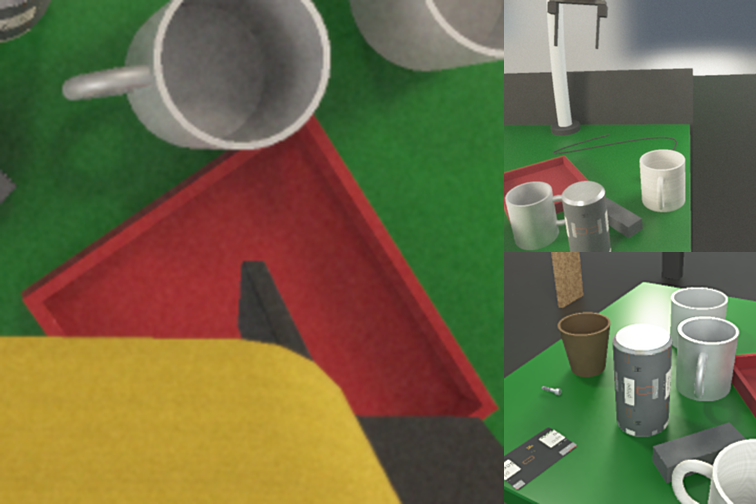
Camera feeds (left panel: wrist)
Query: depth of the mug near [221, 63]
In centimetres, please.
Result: It's 45.7cm away.
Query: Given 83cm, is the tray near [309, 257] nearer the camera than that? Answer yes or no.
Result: Yes.
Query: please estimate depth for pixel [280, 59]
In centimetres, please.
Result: Around 43.9cm.
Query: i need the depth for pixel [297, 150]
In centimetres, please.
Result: 47.6cm from the camera.
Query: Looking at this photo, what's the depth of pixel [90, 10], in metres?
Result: I'd say 0.438m.
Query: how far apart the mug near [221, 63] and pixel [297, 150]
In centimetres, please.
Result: It comes to 6.2cm.
